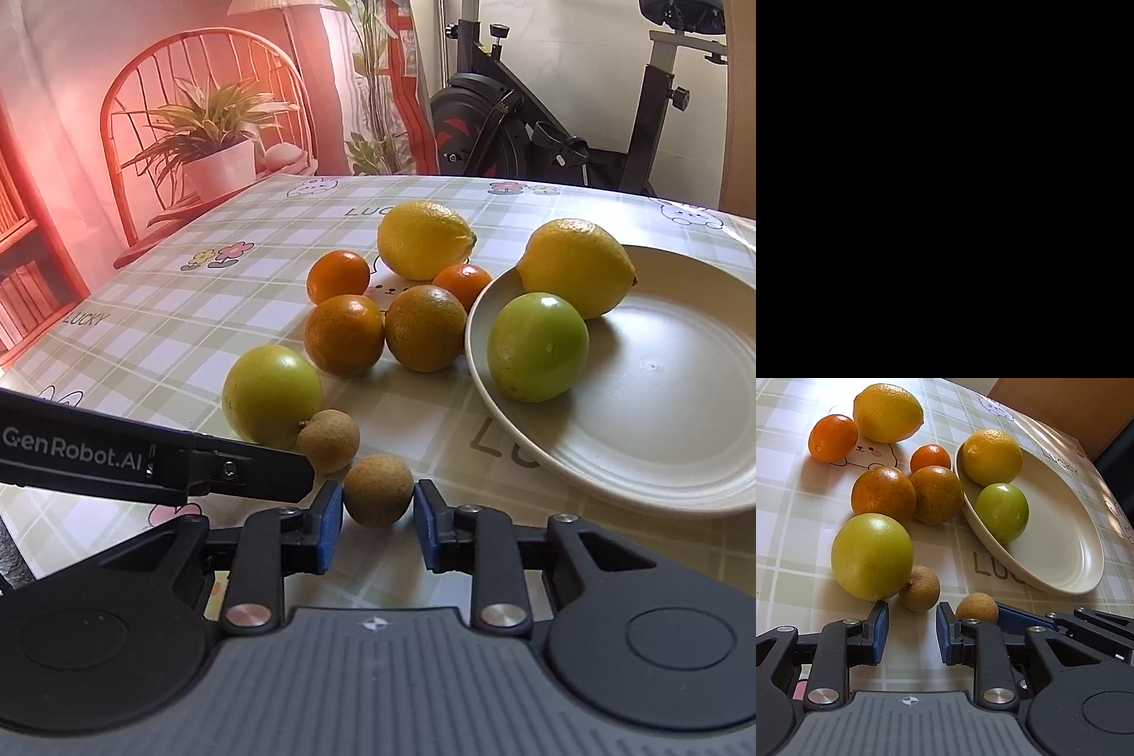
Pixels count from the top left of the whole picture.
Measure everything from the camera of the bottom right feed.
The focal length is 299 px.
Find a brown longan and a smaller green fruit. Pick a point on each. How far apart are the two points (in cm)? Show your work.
Brown longan: at (919, 589), depth ≈ 16.6 cm
Smaller green fruit: at (1002, 512), depth ≈ 21.7 cm
Gap across the image ≈ 8.0 cm
Depth gap = 21.7 - 16.6 = 5.1 cm
Straight-line distance = √(gap across the image² + depth gap²) = √(8.0² + 5.1²) = 9.5 cm
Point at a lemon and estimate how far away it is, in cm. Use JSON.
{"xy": [888, 412], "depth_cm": 22.9}
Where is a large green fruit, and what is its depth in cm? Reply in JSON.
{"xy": [872, 556], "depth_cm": 13.4}
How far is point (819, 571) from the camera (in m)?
0.17
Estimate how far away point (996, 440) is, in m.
0.24
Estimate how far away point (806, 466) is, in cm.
21.2
